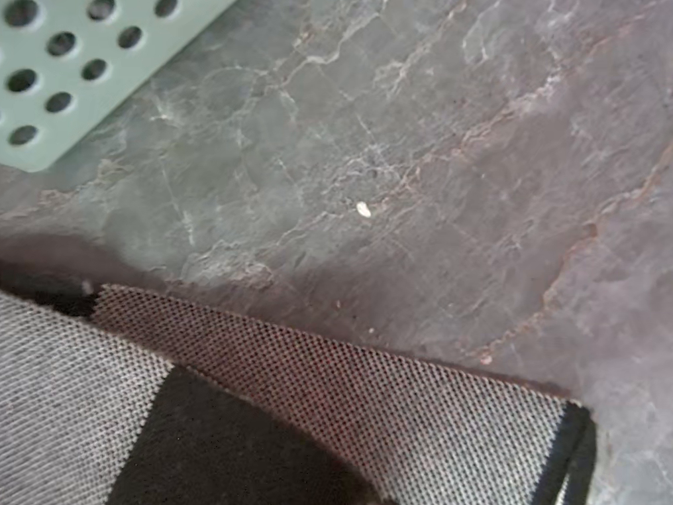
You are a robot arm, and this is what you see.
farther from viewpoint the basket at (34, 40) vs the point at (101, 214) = point at (101, 214)
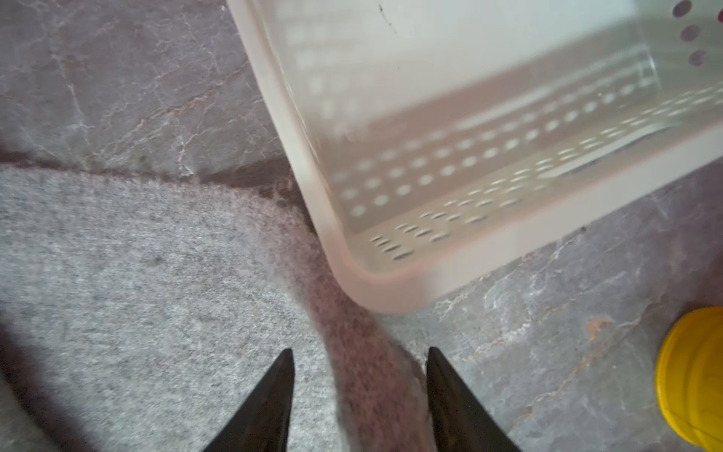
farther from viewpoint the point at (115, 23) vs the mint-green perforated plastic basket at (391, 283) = point at (115, 23)
